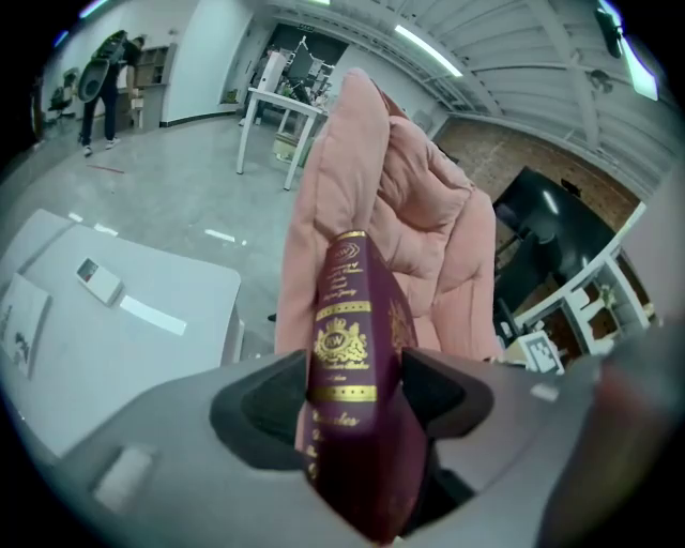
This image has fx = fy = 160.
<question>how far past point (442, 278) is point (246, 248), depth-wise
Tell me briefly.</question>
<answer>About 0.340 metres.</answer>
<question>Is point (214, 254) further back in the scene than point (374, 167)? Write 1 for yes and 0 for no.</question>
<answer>1</answer>
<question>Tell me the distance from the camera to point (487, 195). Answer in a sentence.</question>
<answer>That's 0.460 metres.</answer>
